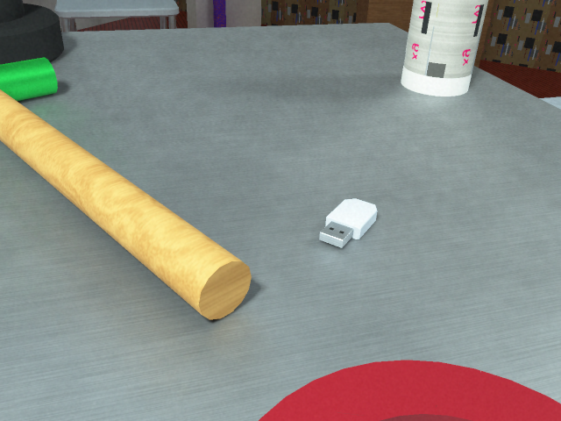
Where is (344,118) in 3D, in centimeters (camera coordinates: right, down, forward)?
(4.6, -6.6, 38.7)

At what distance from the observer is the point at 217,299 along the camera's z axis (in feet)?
0.65

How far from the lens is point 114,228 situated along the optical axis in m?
0.23

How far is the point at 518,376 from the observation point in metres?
0.19

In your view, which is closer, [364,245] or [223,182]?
[364,245]

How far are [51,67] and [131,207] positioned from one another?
0.727ft

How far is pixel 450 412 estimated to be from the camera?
0.14 metres

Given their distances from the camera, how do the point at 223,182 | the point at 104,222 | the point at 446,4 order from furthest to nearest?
the point at 446,4 > the point at 223,182 > the point at 104,222

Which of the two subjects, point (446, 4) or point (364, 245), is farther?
point (446, 4)

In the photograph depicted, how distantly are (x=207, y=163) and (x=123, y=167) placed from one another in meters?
0.05

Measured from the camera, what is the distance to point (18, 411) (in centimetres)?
16.7

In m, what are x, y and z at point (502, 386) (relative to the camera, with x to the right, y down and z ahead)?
(0.063, 0.050, 0.152)

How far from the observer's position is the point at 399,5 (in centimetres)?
233.0

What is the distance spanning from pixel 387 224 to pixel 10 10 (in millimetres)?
379

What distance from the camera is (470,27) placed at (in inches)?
16.19

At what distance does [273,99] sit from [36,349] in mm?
276

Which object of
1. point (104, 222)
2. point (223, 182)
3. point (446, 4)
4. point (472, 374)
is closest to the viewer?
point (472, 374)

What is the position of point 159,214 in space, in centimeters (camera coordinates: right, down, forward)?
(-5.0, 0.2, 22.1)

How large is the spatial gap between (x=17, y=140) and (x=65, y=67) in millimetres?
200

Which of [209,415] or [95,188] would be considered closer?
[209,415]

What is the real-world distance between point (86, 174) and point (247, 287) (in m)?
0.10

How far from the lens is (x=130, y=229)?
0.22 m

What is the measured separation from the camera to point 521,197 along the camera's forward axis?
29.7 cm
